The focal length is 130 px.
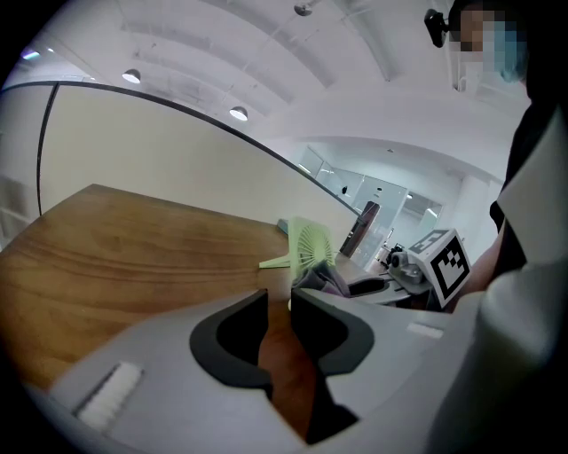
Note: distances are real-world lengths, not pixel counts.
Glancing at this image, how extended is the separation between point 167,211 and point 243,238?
0.693ft

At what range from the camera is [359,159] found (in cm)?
340.4

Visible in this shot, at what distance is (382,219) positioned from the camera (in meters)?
2.960

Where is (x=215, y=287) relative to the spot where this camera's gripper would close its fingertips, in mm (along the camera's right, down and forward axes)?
(-104, 38, 60)

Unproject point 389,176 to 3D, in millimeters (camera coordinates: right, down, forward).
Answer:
(2899, -1316, 2934)

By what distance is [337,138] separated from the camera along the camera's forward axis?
222.0 centimetres

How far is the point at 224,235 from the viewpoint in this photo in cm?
31.2

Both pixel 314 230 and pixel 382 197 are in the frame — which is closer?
pixel 314 230

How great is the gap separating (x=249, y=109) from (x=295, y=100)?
5.670 ft

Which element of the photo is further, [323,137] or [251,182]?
[323,137]

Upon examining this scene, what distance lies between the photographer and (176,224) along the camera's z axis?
0.822 feet

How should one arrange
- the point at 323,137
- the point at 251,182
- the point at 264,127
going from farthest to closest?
1. the point at 264,127
2. the point at 323,137
3. the point at 251,182

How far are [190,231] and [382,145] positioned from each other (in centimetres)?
262.1

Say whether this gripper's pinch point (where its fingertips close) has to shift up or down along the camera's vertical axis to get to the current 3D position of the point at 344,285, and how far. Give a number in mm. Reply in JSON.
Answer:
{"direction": "down", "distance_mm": 36}

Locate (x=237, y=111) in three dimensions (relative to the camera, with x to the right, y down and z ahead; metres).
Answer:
(-1.139, -2.894, 2.707)

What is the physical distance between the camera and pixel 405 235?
343.1 centimetres

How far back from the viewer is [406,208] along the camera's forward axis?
11.191ft

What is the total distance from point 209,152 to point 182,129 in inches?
4.09

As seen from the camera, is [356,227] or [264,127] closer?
[356,227]

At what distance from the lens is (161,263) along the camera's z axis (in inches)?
6.08

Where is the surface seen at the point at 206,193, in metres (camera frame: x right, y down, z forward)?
(-0.238, -0.097, 0.381)

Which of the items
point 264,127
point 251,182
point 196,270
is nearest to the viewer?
point 196,270

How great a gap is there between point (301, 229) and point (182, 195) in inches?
14.38

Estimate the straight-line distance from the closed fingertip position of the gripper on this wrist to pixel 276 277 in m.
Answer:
0.159

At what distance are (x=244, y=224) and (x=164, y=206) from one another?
24.5 centimetres

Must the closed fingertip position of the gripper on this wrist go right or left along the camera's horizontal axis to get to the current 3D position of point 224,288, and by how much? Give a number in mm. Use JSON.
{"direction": "left", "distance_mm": 92}

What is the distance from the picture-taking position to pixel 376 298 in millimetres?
121
